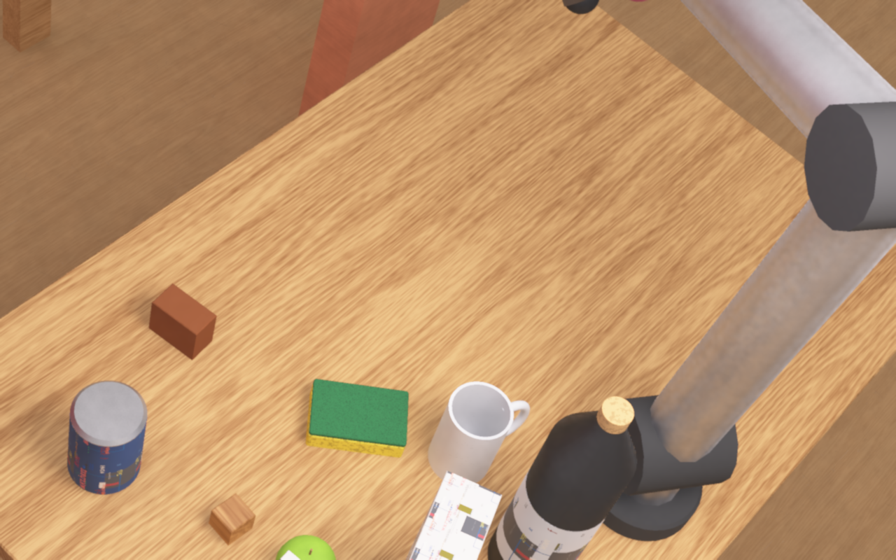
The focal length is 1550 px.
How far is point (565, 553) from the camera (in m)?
1.533
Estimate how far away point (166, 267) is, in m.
1.749
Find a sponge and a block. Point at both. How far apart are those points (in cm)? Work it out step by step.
Sponge: at (358, 418), depth: about 165.7 cm
Block: at (182, 321), depth: about 165.0 cm
Difference across the image: about 21.4 cm
Depth difference = 165.7 - 165.0 = 0.7 cm
Straight-line distance = sqrt(difference across the image^2 + depth difference^2) = sqrt(21.4^2 + 0.7^2) = 21.4 cm
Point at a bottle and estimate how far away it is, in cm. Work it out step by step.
Position in the image: (569, 486)
Edge pixels: (531, 465), (610, 509)
Apparent size = sqrt((610 - 531)^2 + (509 - 465)^2) = 90 px
True size: about 8.6 cm
Depth = focal length * true size / apparent size = 1550 * 8.6 / 90 = 148.1 cm
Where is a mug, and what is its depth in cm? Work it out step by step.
Position in the image: (478, 419)
Edge pixels: (441, 419), (498, 447)
Apparent size = sqrt((498 - 441)^2 + (447 - 419)^2) = 64 px
True size: about 6.6 cm
Depth = focal length * true size / apparent size = 1550 * 6.6 / 64 = 159.8 cm
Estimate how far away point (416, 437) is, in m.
1.695
